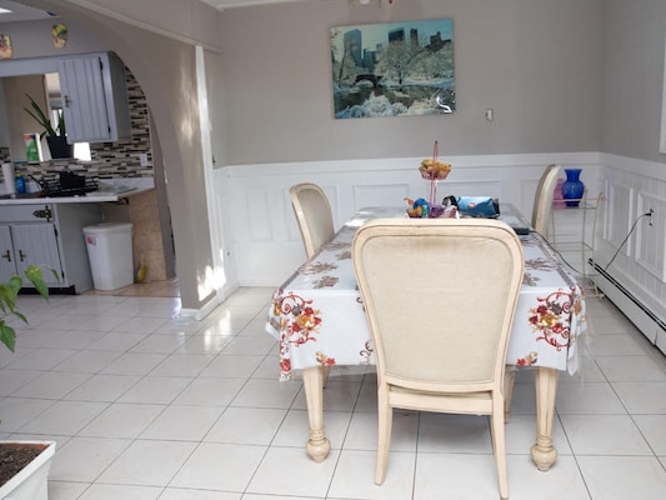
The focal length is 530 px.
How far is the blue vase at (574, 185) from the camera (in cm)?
382.2
